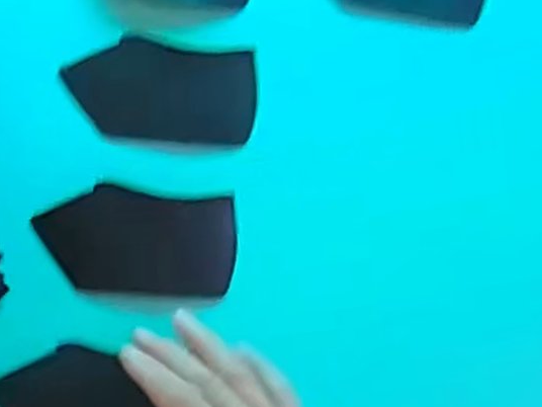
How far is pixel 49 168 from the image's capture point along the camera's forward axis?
1.677 feet

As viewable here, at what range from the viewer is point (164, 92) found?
21.43 inches

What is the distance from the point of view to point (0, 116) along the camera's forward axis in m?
0.52

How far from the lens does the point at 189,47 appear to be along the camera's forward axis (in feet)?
1.81

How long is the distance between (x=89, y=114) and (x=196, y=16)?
0.351ft

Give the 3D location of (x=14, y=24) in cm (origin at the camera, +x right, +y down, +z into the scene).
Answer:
(-18.2, -12.7, 53.2)

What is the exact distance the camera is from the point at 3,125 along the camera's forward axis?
1.709 ft

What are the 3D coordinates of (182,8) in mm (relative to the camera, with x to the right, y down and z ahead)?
(-65, -139, 558)

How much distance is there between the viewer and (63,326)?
0.49 m

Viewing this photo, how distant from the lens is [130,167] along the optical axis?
52.0 cm

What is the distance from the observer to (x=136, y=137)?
1.776 feet

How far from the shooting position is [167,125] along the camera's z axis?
1.796ft

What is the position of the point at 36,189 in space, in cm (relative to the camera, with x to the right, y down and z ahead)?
(-15.6, -0.9, 50.6)

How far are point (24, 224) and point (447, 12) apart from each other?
340 mm
